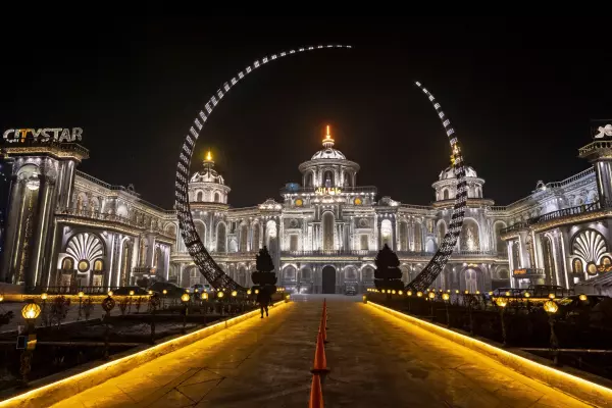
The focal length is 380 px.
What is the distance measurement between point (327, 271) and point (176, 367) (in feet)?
202

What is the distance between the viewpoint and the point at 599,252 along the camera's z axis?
42.1m

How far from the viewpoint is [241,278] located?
241 feet

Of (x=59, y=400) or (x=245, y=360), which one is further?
(x=245, y=360)

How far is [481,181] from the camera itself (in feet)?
246

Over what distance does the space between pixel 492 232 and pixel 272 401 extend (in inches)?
2941

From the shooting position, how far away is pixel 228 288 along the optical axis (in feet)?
113

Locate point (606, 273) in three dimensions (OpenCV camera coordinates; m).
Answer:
(25.99, 6.05, 33.06)

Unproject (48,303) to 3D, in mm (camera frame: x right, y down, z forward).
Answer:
(-21146, 8165, 31375)

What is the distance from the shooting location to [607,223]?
39.9 metres

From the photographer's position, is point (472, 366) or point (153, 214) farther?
point (153, 214)

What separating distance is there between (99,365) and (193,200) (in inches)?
2924

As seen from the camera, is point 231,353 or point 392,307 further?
point 392,307

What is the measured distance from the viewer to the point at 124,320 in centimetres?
2111

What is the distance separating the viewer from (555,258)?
45.6 metres

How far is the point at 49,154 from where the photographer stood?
147 ft

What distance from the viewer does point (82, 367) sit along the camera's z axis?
7340 mm

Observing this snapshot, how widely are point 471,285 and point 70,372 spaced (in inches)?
2794

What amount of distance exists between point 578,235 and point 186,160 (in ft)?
144

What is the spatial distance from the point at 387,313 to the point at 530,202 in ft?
164

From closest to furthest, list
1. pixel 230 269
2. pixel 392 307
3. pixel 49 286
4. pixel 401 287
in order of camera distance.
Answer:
pixel 392 307
pixel 401 287
pixel 49 286
pixel 230 269

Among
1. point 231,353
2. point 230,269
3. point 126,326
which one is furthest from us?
point 230,269

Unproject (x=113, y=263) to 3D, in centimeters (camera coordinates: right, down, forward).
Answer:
(-2538, 788, 5044)
